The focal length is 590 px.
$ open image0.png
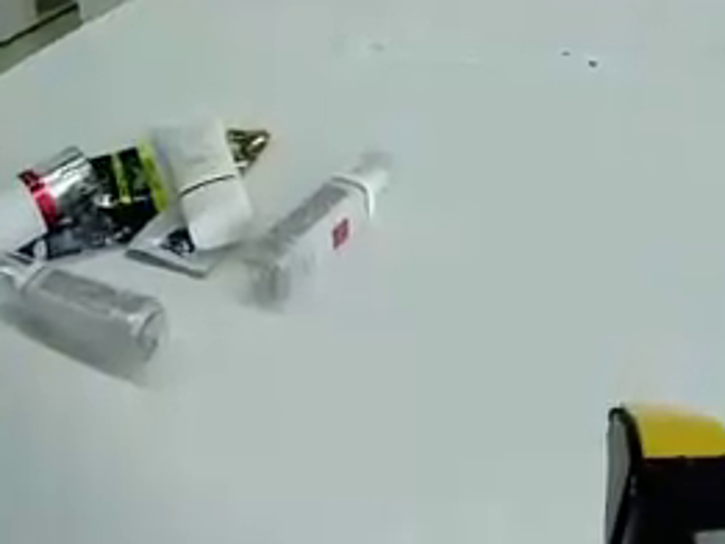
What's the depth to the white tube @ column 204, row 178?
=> From the viewpoint of this photo, the white tube @ column 204, row 178 is 35.0 cm away.
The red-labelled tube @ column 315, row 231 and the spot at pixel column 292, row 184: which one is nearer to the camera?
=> Checking the red-labelled tube @ column 315, row 231 against the spot at pixel column 292, row 184, the one with less depth is the red-labelled tube @ column 315, row 231.
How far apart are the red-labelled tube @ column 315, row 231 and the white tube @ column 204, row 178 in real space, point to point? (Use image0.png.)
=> Going straight from the red-labelled tube @ column 315, row 231 to the white tube @ column 204, row 178 covers 8.8 cm.
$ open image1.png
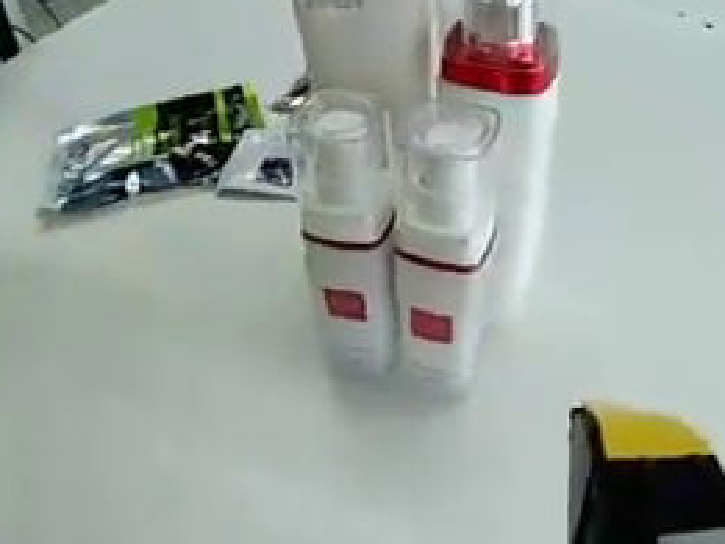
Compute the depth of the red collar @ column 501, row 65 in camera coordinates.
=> Relative to the camera, the red collar @ column 501, row 65 sits at a depth of 17.0 cm.
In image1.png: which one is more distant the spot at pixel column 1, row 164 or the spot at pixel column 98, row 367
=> For the spot at pixel column 1, row 164 versus the spot at pixel column 98, row 367, the deeper object is the spot at pixel column 1, row 164.
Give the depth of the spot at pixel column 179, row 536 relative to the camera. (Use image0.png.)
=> The spot at pixel column 179, row 536 is at a depth of 20.9 cm.
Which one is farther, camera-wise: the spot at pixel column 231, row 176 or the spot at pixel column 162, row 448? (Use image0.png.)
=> Of the two, the spot at pixel column 231, row 176 and the spot at pixel column 162, row 448, the farther is the spot at pixel column 231, row 176.
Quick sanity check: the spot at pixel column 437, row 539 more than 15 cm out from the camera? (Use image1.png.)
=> yes
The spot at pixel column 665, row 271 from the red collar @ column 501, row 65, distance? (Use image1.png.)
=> Straight-line distance, the spot at pixel column 665, row 271 to the red collar @ column 501, row 65: 16.1 cm.
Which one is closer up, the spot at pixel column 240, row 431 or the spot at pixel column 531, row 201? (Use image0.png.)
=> Comparing how far the spot at pixel column 240, row 431 and the spot at pixel column 531, row 201 are from the camera, the nearer is the spot at pixel column 240, row 431.
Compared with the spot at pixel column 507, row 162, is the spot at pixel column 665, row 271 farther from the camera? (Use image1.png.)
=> yes
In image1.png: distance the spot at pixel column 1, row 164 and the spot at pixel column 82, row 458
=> The direct distance between the spot at pixel column 1, row 164 and the spot at pixel column 82, row 458 works out to 28.5 cm.
